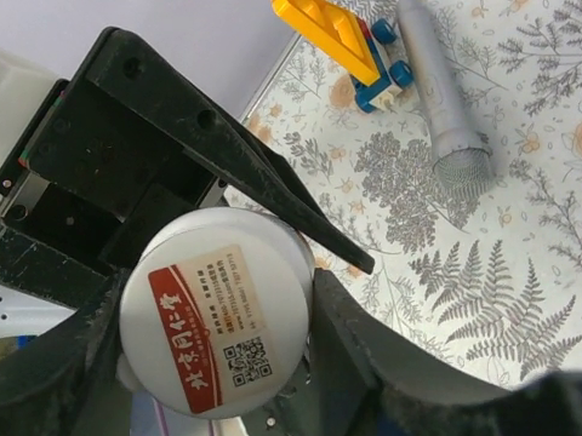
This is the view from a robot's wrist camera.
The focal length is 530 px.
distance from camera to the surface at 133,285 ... 0.108 m
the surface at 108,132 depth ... 0.191 m
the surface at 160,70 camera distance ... 0.179 m
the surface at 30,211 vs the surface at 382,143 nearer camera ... the surface at 30,211
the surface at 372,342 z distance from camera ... 0.094 m
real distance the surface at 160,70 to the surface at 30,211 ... 0.073 m
